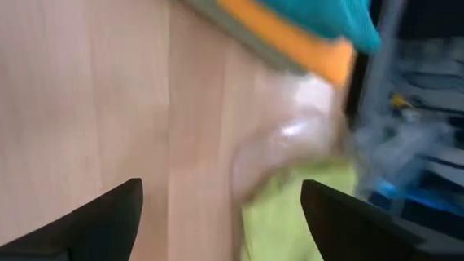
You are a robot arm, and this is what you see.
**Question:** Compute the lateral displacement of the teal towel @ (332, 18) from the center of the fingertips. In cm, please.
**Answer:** right: 6.2

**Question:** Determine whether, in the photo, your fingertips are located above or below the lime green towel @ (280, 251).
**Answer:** above

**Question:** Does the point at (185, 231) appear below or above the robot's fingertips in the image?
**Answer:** below

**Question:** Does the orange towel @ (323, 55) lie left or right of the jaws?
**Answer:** right

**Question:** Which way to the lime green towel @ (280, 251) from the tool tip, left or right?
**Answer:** right

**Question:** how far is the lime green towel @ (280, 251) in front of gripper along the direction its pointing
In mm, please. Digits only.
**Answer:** 131

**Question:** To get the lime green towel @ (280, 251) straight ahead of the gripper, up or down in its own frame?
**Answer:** down

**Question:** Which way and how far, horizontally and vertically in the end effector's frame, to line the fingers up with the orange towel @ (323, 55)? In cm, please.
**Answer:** right: 7.1; up: 5.0

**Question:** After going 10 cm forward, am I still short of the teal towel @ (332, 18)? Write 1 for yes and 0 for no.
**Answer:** 0

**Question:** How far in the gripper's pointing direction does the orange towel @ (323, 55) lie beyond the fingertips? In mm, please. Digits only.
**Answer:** 96

